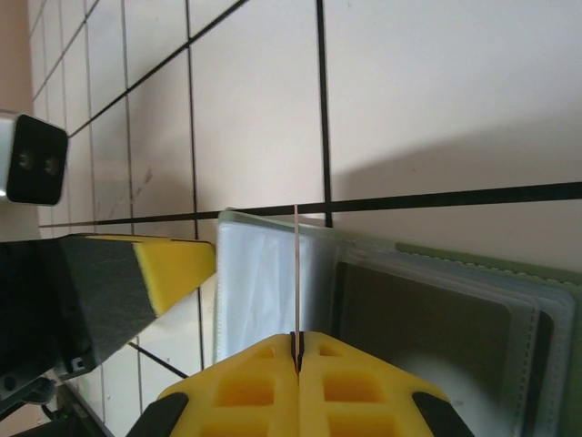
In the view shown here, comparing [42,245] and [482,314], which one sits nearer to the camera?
[482,314]

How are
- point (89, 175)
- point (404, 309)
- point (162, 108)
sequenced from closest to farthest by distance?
1. point (404, 309)
2. point (162, 108)
3. point (89, 175)

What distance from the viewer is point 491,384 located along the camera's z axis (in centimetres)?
9.4

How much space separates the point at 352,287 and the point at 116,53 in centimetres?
28.3

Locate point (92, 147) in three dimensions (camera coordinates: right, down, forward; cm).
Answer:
(-19.4, -7.3, 34.8)

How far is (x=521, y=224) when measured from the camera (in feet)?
0.294

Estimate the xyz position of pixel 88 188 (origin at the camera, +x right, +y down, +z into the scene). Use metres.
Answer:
(-0.205, -0.035, 0.361)

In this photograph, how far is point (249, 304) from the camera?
0.512ft

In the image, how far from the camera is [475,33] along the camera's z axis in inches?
3.76

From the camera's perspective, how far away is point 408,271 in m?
0.111

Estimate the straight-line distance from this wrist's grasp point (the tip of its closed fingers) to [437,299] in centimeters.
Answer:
4.4

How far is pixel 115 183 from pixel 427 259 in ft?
0.914

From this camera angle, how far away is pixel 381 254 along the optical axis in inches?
4.67

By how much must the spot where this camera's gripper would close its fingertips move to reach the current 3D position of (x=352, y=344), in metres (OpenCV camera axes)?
(0.020, 0.009, 0.034)

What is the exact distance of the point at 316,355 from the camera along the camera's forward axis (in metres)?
0.078

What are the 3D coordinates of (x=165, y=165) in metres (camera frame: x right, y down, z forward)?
(-0.082, -0.037, 0.233)

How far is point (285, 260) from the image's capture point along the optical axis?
5.49 inches

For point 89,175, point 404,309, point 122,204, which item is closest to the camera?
point 404,309

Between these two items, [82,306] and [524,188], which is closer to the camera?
[524,188]

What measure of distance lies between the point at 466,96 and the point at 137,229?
0.243 meters

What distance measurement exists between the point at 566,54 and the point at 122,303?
0.175m

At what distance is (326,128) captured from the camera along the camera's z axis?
0.440 ft

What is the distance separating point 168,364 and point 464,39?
24.2cm

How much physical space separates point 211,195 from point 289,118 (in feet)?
0.224

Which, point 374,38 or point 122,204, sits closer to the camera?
point 374,38

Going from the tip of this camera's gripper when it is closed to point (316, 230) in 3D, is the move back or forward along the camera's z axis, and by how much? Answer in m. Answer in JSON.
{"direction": "forward", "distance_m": 0.043}

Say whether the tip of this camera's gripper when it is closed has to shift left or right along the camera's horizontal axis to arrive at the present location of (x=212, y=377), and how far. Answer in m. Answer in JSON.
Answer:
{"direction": "left", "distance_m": 0.017}
